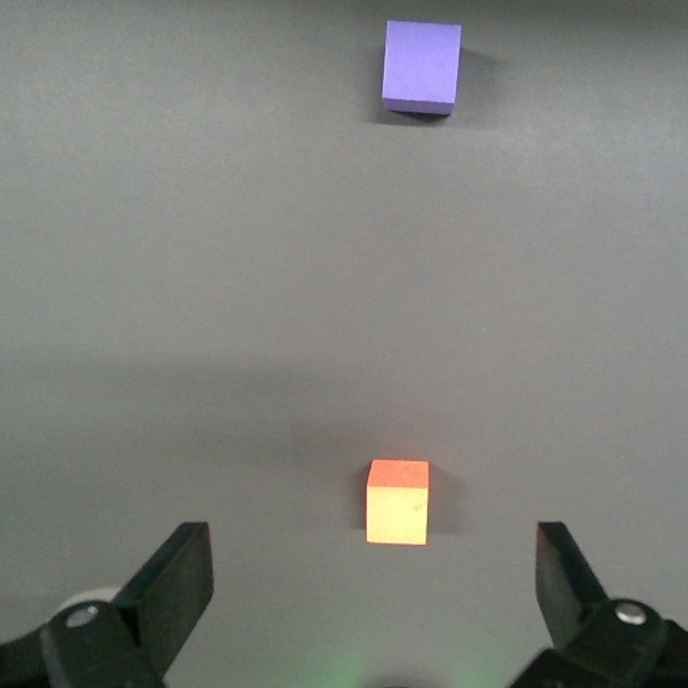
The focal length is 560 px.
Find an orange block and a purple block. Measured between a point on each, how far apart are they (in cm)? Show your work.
Orange block: pixel (397, 483), depth ≈ 55.2 cm
Purple block: pixel (422, 50), depth ≈ 44.9 cm
Gap in the image plane ≈ 37.8 cm
Depth gap = 55.2 − 44.9 = 10.3 cm
Total distance = √(gap in the image plane² + depth gap²) = √(37.8² + 10.3²) = 39.2 cm
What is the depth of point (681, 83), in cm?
49.7
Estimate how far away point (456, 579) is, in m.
0.624
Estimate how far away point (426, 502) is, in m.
0.544
